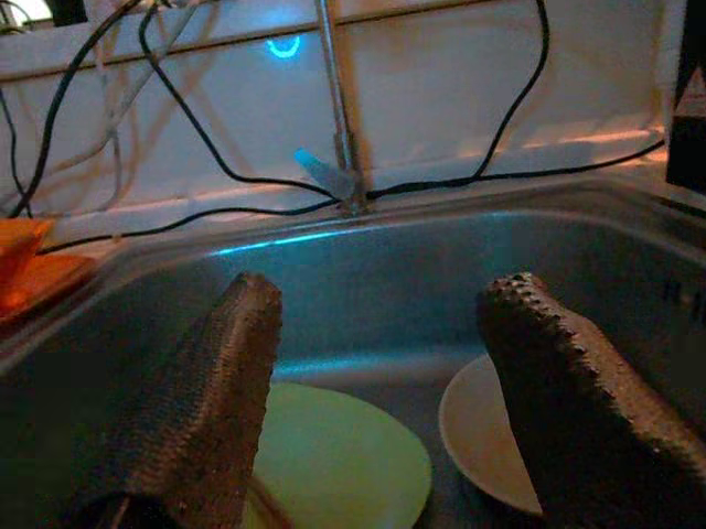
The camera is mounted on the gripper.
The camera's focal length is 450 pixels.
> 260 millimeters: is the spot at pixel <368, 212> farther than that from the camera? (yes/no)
Yes.
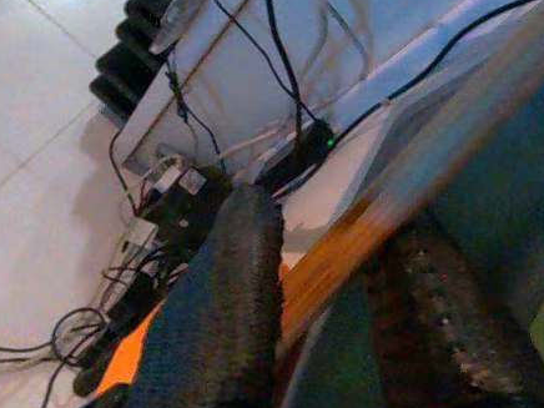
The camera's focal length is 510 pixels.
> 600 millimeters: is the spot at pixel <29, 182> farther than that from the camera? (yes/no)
Yes.
